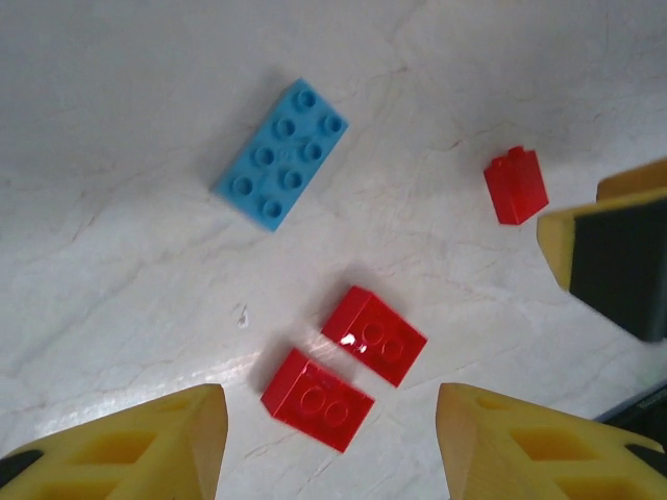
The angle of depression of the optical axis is 63 deg.
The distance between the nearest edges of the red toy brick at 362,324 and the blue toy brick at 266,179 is 0.056m.
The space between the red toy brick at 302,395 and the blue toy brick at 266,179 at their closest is 0.062m.
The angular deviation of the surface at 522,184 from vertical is 89 deg.
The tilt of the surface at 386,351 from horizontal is 5 deg.
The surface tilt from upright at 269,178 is 90 deg.
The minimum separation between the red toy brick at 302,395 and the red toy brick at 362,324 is 0.012m.
